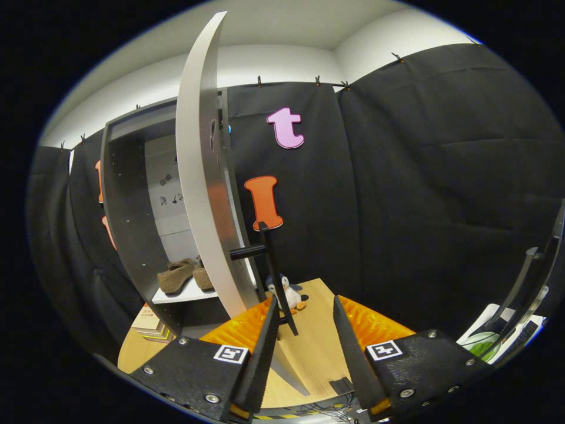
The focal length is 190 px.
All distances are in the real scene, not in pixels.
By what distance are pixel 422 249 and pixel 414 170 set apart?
0.433 meters

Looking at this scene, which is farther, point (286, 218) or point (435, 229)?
point (286, 218)

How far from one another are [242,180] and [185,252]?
1.642 feet

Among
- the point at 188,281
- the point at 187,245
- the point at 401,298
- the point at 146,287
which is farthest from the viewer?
the point at 401,298

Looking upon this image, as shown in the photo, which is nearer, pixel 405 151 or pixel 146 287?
pixel 146 287

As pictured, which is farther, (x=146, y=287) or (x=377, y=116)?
(x=377, y=116)

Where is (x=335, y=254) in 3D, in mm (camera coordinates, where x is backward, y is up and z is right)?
(-1092, -292, 315)

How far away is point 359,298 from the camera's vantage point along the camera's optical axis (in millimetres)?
1171

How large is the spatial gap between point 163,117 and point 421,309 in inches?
55.53

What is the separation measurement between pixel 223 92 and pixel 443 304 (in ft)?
4.129

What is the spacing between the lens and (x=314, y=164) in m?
1.025

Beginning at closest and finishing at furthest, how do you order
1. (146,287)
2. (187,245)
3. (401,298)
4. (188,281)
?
1. (146,287)
2. (188,281)
3. (187,245)
4. (401,298)

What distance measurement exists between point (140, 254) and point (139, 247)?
2.4cm

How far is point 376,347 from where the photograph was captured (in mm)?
59

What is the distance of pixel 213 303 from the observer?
654mm

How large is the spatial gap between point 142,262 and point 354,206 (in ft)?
3.541

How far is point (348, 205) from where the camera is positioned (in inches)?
42.36

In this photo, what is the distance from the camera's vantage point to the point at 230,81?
0.875 m

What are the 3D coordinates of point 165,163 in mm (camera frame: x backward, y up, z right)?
(-628, 218, -459)

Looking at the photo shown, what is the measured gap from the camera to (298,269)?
1064mm

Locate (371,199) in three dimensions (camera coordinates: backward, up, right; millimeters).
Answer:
(-1018, 87, 502)

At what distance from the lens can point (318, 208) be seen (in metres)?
1.051

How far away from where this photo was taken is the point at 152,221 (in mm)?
606
